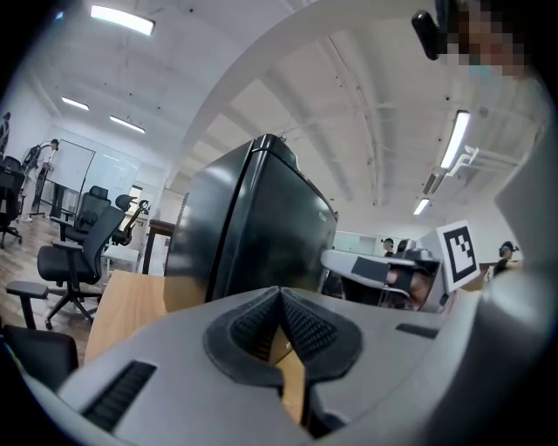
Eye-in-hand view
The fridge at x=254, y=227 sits 0.17 metres from the camera.
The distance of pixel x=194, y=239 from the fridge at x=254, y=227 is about 0.15 metres.
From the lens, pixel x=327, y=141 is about 2.85 metres away.
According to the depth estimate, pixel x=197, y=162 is 4.57 metres from the camera.
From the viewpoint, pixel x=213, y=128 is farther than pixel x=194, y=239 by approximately 2.93 metres.
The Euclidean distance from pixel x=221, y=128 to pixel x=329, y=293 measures 4.63 metres.
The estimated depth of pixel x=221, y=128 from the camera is 3.14 metres.
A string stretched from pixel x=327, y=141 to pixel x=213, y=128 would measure 3.24 metres.
